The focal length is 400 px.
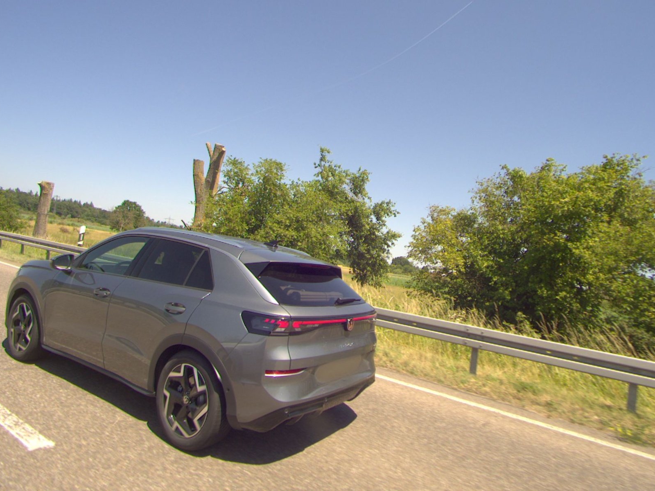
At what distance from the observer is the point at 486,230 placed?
54.2 feet

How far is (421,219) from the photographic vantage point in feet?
59.1

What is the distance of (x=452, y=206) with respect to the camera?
19980 millimetres

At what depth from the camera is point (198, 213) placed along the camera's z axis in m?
19.2

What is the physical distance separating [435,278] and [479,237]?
8.47 feet

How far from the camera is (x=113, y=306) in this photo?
346cm

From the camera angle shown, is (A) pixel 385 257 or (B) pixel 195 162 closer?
(B) pixel 195 162

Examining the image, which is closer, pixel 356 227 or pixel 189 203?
pixel 189 203

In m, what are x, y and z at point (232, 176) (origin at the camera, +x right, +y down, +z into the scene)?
(-4.22, -2.95, 18.34)

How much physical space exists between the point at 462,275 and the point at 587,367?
10.5 metres

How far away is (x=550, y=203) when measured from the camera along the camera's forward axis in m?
11.9

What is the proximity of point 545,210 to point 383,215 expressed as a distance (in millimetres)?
12641

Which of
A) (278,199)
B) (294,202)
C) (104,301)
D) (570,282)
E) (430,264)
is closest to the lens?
(104,301)

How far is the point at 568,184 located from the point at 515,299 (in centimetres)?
474

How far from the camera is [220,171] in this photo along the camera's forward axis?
21177 millimetres

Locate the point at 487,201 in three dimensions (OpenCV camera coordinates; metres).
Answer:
(6.43, -1.69, 15.92)

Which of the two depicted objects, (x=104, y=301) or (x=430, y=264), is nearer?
(x=104, y=301)

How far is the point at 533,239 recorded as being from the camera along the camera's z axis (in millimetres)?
12188

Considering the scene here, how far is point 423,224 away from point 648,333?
426 inches

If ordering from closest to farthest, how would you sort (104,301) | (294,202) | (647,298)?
(104,301), (647,298), (294,202)

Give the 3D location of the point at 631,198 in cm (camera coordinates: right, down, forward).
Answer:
(948, -143, 1214)

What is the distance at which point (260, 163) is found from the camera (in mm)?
16124

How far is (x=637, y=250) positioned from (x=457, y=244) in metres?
7.15
